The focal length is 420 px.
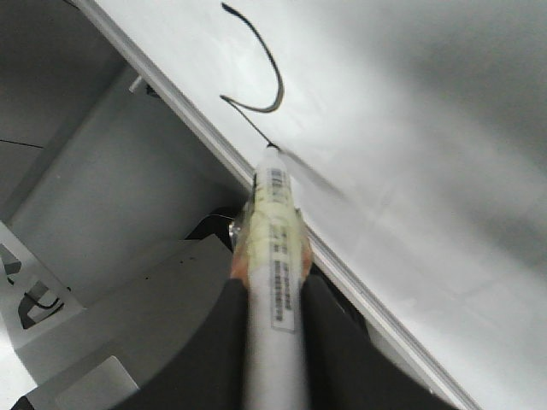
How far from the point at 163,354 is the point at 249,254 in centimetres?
59.1

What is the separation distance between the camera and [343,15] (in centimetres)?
10.5

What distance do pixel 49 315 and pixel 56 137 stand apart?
2.996ft

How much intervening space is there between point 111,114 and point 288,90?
1.30 metres

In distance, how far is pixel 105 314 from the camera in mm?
639

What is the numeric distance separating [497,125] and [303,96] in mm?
69

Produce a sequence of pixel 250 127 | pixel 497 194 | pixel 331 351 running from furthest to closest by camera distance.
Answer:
pixel 250 127
pixel 497 194
pixel 331 351

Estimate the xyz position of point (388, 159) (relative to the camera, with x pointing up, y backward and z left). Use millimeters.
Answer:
(11, -128, -34)

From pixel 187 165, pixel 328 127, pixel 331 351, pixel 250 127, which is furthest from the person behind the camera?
pixel 187 165

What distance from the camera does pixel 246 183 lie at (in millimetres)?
234

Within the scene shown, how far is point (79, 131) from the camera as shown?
53.18 inches

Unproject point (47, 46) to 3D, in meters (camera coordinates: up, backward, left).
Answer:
(0.383, -1.079, 0.586)

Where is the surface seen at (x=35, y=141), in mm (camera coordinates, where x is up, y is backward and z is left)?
(168, -1291, 738)

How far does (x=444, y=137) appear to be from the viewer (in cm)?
10.4

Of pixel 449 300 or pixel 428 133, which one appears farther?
pixel 449 300

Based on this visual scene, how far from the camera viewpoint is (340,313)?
0.09 m

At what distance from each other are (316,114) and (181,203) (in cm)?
112.7

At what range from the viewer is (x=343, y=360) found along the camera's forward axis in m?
0.07

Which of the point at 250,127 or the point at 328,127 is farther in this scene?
the point at 250,127

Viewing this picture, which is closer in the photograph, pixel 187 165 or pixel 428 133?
pixel 428 133

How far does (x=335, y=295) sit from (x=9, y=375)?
50.6 cm

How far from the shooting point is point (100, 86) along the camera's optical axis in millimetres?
1304

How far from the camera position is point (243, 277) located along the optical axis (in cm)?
11.3
